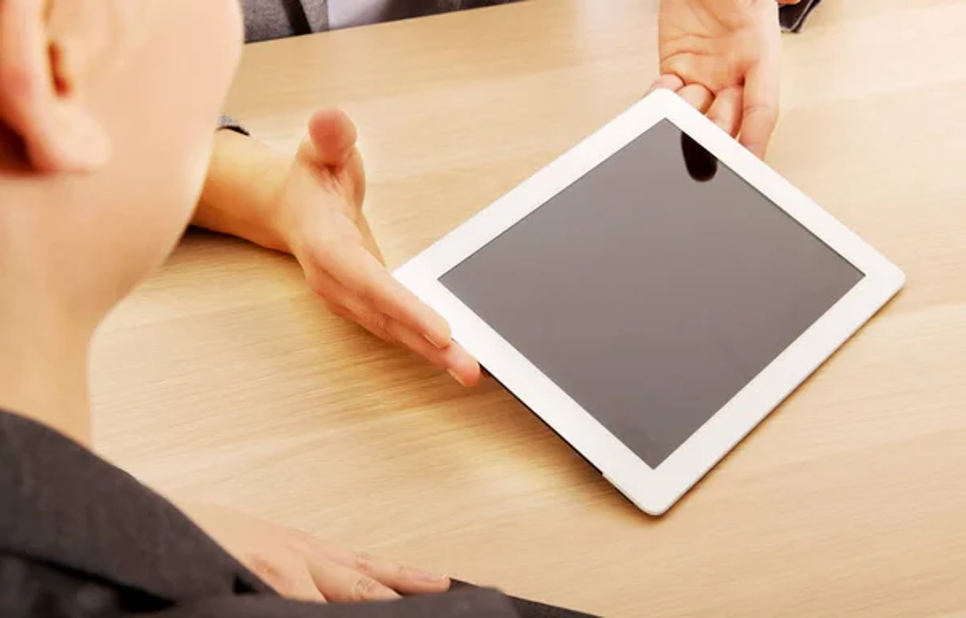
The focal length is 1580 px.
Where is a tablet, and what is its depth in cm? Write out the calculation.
Position in the image: (652, 293)
Edges: (416, 293), (899, 288)
Span in the image = sqrt((899 - 416)^2 + (293 - 288)^2) = 483 px
True span ≈ 27.8 cm
Distance = focal length * true span / span in the image = 1580 * 27.8 / 483 = 90.9 cm
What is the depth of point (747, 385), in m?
0.881
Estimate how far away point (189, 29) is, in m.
0.684
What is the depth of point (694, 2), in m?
1.112
